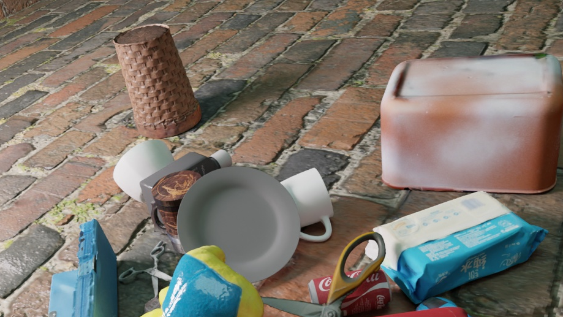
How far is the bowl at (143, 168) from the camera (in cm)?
100.7
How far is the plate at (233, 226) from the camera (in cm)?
81.4
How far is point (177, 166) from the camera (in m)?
0.959
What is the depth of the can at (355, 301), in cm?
71.4
